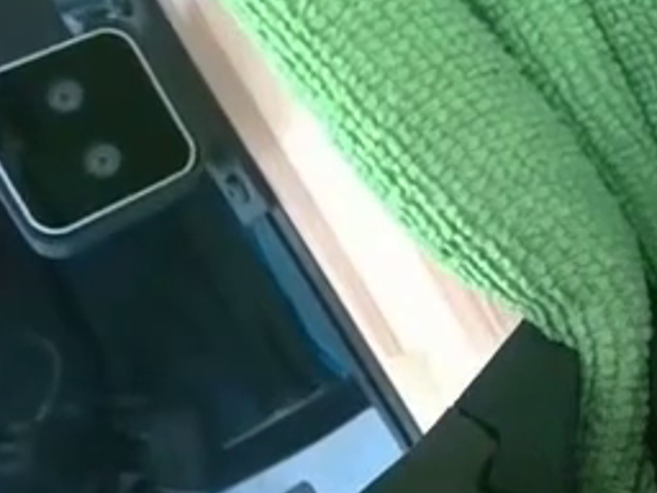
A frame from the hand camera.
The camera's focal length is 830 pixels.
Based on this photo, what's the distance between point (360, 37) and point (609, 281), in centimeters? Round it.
~4 cm
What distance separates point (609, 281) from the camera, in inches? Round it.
~4 in
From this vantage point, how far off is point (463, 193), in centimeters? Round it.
~10 cm
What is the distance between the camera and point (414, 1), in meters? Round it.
~0.10 m
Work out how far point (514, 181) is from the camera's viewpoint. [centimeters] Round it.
~10 cm
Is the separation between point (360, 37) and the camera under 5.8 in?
Yes
